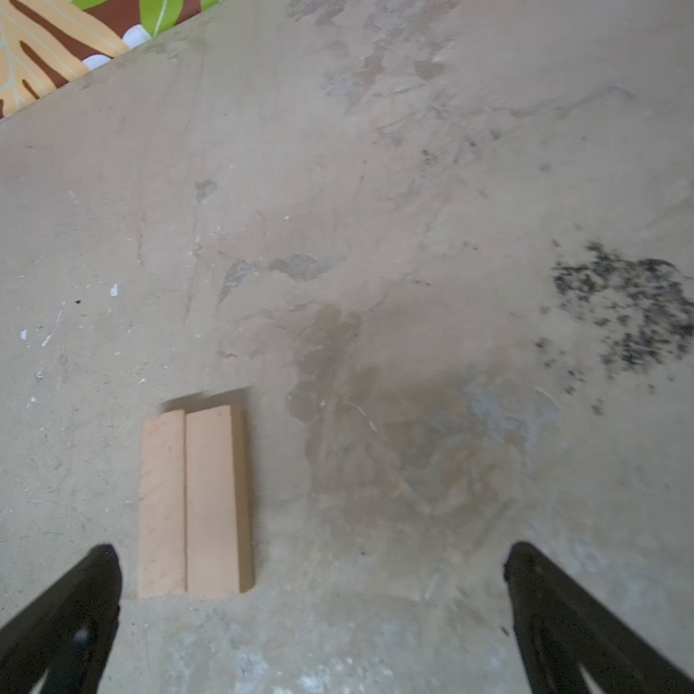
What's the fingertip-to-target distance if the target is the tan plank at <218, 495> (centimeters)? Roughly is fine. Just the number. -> 9
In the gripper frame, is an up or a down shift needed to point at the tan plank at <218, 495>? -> down
